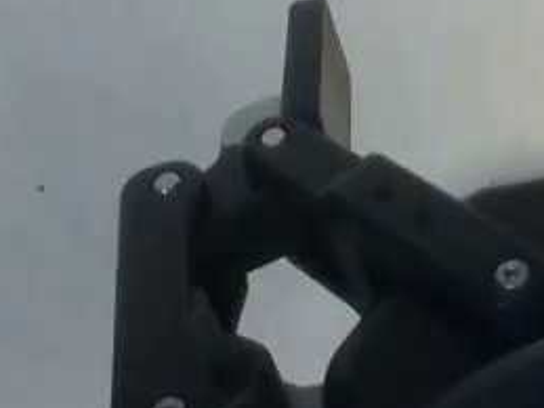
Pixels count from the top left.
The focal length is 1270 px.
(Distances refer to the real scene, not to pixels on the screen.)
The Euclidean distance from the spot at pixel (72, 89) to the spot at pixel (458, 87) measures 0.131 metres.
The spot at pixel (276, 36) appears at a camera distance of 0.425 metres.
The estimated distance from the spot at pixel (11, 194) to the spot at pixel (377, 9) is 0.145 metres.
